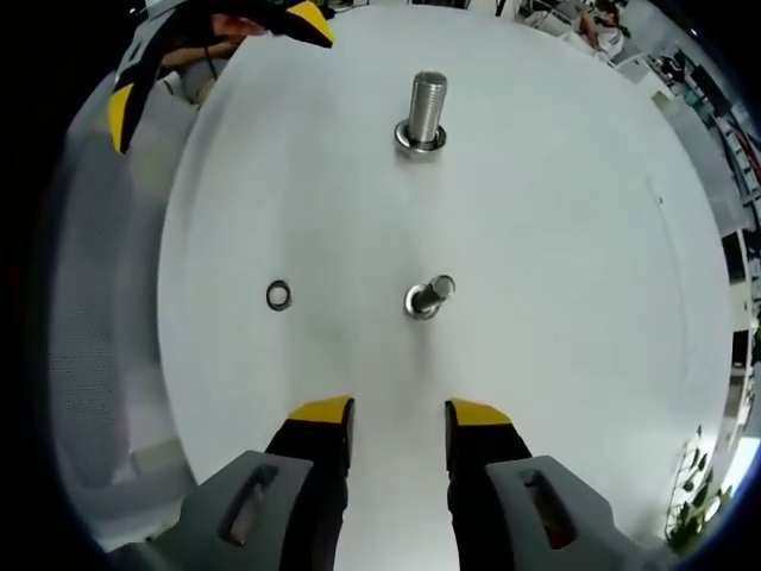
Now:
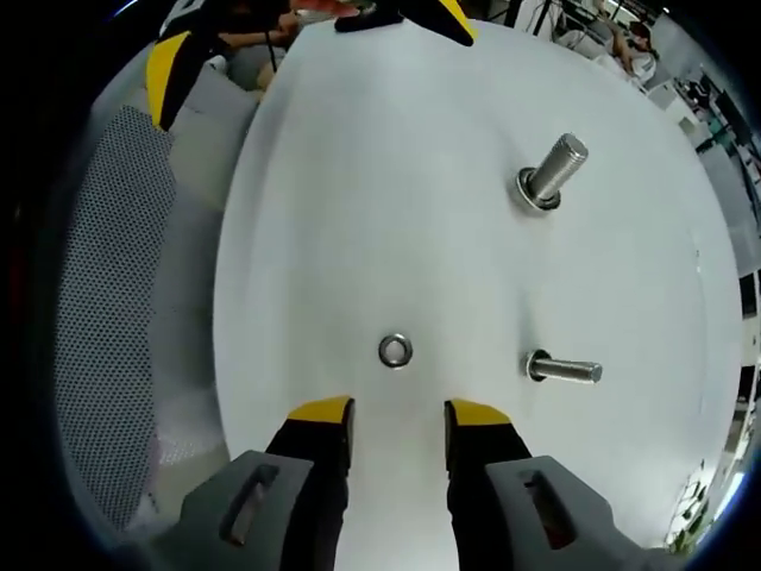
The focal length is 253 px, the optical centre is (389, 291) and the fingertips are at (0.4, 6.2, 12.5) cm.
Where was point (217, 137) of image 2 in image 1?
[166, 146]
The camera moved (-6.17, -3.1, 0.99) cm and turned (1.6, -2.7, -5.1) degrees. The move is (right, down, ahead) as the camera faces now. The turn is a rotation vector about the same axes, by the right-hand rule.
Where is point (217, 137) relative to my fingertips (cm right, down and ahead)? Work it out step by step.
In image 1: (166, 146)
Lens distortion: too large to triangulate
Estimated depth ≈ 16.0 cm
Right of the camera ≈ -16.0 cm
Down from the camera ≈ -14.3 cm
Offset = (right, down, depth) − fingertips = (-16.0, -14.3, 16.0) − (0.4, 6.2, 12.5) = (-16.4, -20.5, 3.5) cm
Would the fingertips close on that exact spot? no
